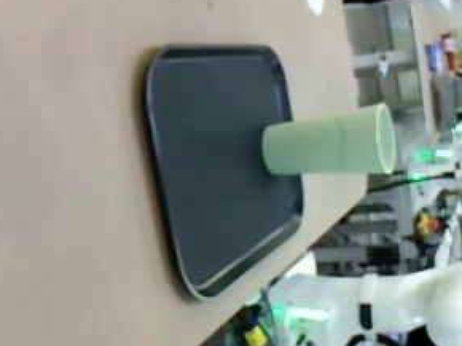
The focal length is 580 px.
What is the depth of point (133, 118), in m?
0.515
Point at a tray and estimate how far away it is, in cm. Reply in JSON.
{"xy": [215, 169], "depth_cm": 64.5}
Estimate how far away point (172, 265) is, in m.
0.565
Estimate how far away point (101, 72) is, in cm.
47.4
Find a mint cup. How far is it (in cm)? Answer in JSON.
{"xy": [328, 144], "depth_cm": 69.9}
